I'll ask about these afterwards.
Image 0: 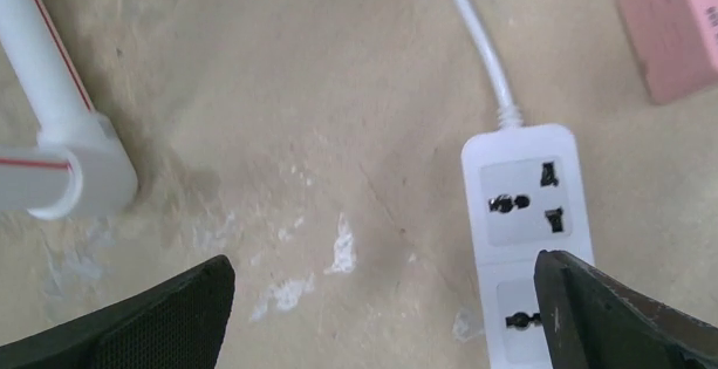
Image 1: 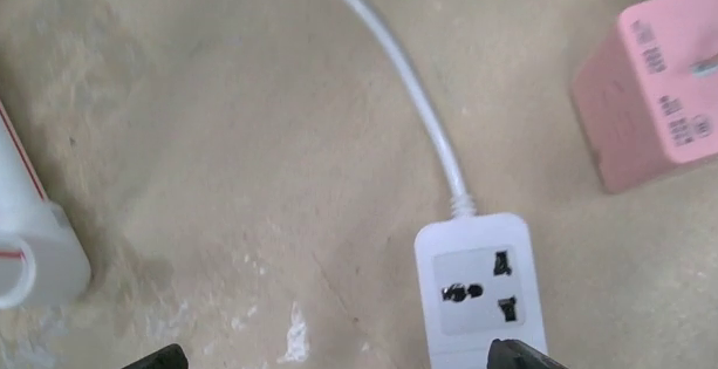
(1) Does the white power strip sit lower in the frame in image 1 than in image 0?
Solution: yes
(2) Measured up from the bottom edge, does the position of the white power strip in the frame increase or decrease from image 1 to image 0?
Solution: increase
